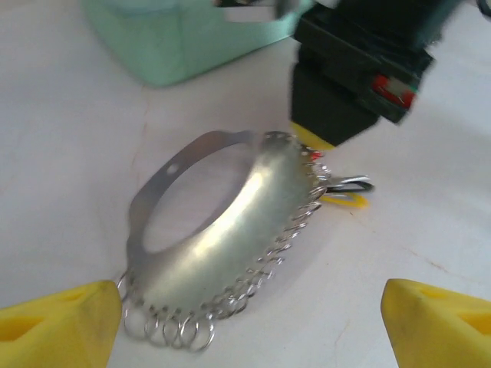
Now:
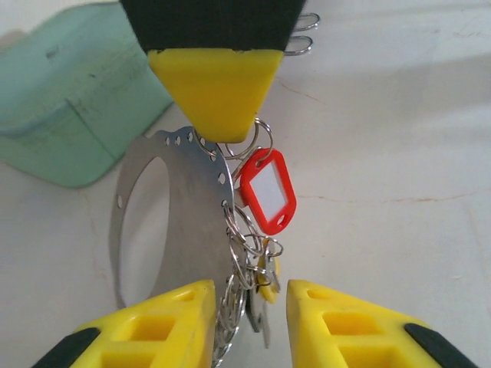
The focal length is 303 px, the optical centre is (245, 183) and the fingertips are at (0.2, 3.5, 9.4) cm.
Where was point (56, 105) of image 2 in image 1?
[165, 3]
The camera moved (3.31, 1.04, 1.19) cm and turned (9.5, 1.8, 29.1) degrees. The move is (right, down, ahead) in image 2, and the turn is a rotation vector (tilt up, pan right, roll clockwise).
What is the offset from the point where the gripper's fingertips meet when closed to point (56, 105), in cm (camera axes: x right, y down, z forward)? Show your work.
Match in image 1: (165, 3)
Lens distortion: small
Corrected for the turn = (165, 3) rotated by (-9.5, -1.8, -29.1) degrees = (99, 120)
Disparity in x = 99 − 56 = 43 px
Pixels from centre = 99 − 245 = -146 px
Depth = (focal length × move right − pixels from centre × move ahead) / disparity = (303 × 3.31 − (-146) × 1.19) / 43 = (1002.93 − (-173.74)) / 43 = 1176.67 / 43 = 27.4 cm
Right of the camera ≈ -17.4 cm
Down from the camera ≈ -7.2 cm
Offset = (right, down, depth) − fingertips = (-17.4, -7.2, 27.4) − (0.2, 3.5, 9.4) = (-17.6, -10.7, 18.0) cm
Between the fingers? no
